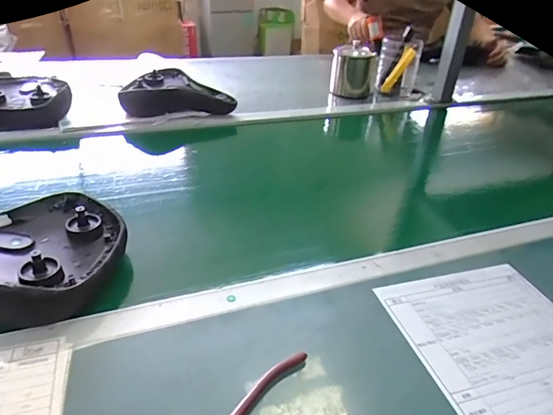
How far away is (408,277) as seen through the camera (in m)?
0.563

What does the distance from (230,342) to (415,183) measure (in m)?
0.904

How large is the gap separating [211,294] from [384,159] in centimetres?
93.6

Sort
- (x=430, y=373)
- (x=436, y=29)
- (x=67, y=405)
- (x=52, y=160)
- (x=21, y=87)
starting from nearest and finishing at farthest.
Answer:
(x=67, y=405) → (x=430, y=373) → (x=21, y=87) → (x=52, y=160) → (x=436, y=29)

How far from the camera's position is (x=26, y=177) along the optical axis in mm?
1303

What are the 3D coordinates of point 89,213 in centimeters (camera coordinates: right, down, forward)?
(-23.9, 0.8, 55.0)

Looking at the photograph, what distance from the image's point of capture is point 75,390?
38.9 centimetres

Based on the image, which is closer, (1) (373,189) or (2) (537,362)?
(2) (537,362)

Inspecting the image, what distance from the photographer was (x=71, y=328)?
44.5cm

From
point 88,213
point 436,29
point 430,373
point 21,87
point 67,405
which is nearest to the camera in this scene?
point 67,405

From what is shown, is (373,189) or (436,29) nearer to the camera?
(373,189)

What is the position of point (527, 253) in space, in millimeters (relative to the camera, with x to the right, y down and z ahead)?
(393, 72, 672)

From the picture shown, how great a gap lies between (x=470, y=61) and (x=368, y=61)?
0.806 meters

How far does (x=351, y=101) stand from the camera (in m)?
1.180

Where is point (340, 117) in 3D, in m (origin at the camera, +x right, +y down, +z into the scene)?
(0.185, -0.259, 1.236)

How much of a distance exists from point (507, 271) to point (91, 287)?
521mm

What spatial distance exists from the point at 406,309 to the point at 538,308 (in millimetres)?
164

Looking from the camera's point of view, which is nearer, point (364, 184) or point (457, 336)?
point (457, 336)

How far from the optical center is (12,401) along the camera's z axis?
1.234 feet

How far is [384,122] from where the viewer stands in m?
1.233

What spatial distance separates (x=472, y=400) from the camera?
412 millimetres

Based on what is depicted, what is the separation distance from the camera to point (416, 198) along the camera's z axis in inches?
49.01

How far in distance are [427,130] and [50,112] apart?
938mm
